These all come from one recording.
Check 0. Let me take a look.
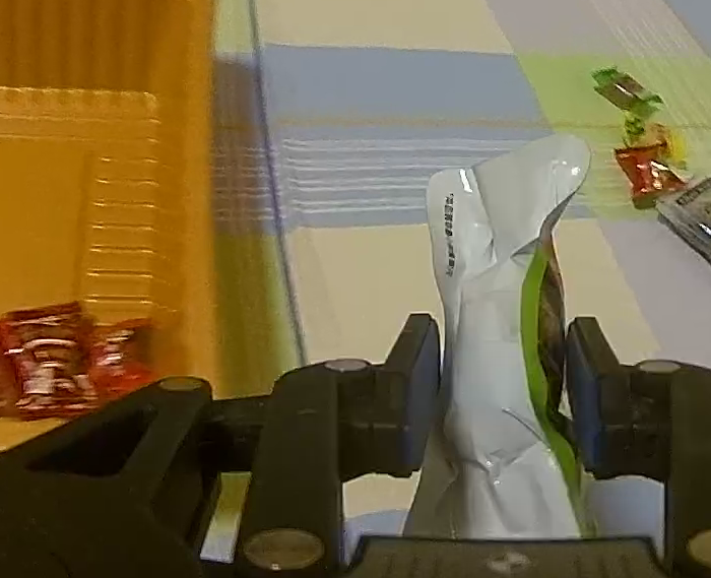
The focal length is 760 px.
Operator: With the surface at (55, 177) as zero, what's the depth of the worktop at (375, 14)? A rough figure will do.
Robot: approximately 12 cm
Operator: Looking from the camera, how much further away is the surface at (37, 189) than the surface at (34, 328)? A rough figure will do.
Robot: approximately 6 cm
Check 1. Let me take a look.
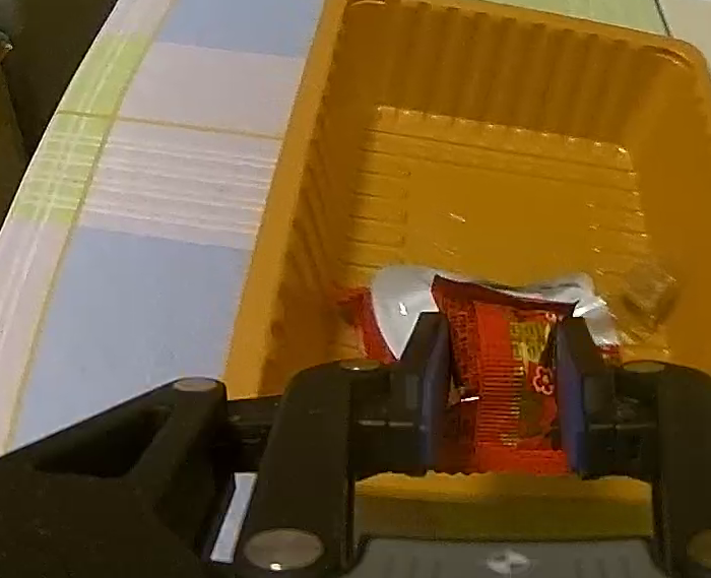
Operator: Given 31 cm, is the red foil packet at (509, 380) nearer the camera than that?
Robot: yes
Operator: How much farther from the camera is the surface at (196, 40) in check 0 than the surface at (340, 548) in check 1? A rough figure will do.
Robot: 29 cm
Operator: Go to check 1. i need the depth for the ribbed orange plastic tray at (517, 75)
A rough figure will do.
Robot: approximately 40 cm
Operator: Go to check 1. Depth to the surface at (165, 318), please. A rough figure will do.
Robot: approximately 33 cm
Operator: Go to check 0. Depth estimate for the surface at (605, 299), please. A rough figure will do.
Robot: approximately 38 cm
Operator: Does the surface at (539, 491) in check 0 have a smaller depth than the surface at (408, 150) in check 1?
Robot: yes
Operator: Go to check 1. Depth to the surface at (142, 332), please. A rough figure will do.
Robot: approximately 33 cm
